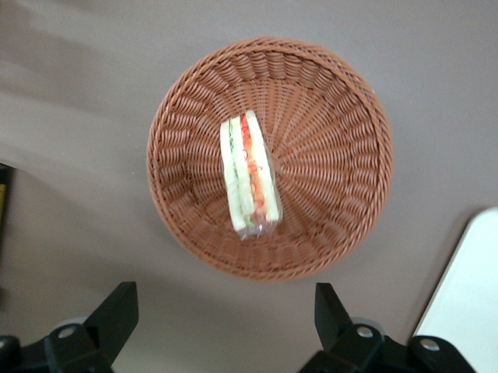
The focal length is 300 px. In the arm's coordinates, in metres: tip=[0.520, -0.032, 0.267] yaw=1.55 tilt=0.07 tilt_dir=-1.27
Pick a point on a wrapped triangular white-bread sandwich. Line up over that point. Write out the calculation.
Wrapped triangular white-bread sandwich: pixel (250, 178)
Spot straight below the gripper: (247, 216)
Gap right in the picture ≈ 0.001 m
Gap up in the picture ≈ 0.034 m
Picture right, in the arm's axes = (cos(yaw), sin(yaw)) = (cos(1.55), sin(1.55)) = (0.021, 1.000)
Picture up, in the arm's axes = (-sin(yaw), cos(yaw)) = (-1.000, 0.021)
Move = gap right × picture right + gap up × picture up = 0.001 × (0.021, 1.000) + 0.034 × (-1.000, 0.021) = (-0.034, 0.002) m
Target = tip + move = (0.520, -0.032) + (-0.034, 0.002) = (0.486, -0.030) m
Distance to move = √((-0.034)² + 0.002²) = 0.034 m
Lined up to begin with (within 0.02 m)? 0.034 ≥ 0.02, so no
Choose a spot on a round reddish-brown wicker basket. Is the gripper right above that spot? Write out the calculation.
Round reddish-brown wicker basket: pixel (334, 140)
Spot straight below the gripper: (247, 216)
Gap right in the picture ≈ 0.104 m
Gap up in the picture ≈ 0.071 m
Picture right, in the arm's axes = (cos(yaw), sin(yaw)) = (cos(1.55), sin(1.55)) = (0.021, 1.000)
Picture up, in the arm's axes = (-sin(yaw), cos(yaw)) = (-1.000, 0.021)
Move = gap right × picture right + gap up × picture up = 0.104 × (0.021, 1.000) + 0.071 × (-1.000, 0.021) = (-0.069, 0.105) m
Target = tip + move = (0.520, -0.032) + (-0.069, 0.105) = (0.451, 0.073) m
Distance to move = √((-0.069)² + 0.105²) = 0.126 m
Lined up (within 0.02 m)? 0.126 ≥ 0.02, so no
